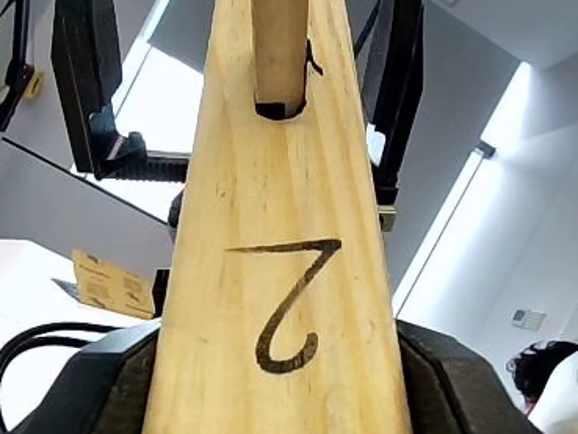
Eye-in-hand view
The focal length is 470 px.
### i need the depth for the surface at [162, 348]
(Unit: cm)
7.9

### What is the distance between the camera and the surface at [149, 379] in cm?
7.7

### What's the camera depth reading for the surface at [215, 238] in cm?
9.4

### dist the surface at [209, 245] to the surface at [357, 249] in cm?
2.9

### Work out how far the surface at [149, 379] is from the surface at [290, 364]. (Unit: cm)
2.4

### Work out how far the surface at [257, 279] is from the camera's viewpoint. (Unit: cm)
8.7

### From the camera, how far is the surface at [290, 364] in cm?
7.5

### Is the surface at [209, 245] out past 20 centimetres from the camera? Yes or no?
No.

